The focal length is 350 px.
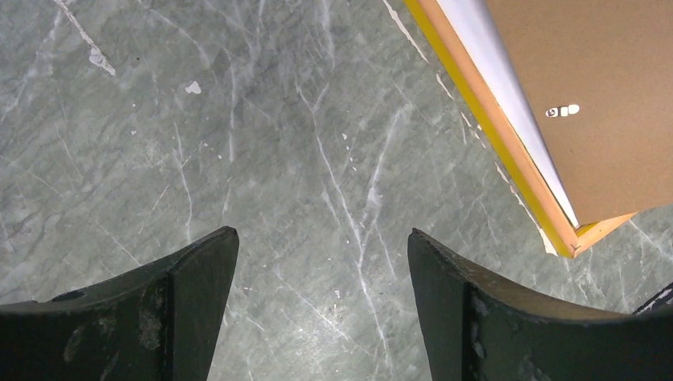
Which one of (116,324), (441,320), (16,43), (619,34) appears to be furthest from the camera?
(16,43)

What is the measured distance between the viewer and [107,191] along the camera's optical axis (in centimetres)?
29.5

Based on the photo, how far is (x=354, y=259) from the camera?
0.32m

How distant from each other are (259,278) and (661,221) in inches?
15.91

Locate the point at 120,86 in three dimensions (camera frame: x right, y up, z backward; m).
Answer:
(-0.183, 0.088, -0.289)

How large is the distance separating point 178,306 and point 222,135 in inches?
9.01

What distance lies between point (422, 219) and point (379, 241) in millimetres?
45

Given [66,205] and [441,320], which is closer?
[441,320]

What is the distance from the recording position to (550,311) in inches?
2.51

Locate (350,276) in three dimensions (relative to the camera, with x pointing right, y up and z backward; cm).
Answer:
(1.3, -8.0, -32.1)

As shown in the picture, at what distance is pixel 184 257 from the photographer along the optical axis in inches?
4.09

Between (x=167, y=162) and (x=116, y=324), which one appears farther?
(x=167, y=162)

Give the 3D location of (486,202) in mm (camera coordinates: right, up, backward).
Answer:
(143, -12, -328)

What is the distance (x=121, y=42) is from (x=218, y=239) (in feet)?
0.83

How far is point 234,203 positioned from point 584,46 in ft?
1.03

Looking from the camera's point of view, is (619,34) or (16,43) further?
(16,43)

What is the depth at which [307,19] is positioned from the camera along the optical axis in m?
0.30

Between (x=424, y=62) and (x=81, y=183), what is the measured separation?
1.044ft

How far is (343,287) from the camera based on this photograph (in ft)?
1.05

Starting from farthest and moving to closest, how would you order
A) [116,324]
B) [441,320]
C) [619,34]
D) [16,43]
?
[16,43]
[619,34]
[441,320]
[116,324]

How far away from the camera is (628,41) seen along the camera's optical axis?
0.838 ft

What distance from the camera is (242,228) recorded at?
1.011ft

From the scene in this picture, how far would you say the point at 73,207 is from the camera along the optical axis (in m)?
0.29
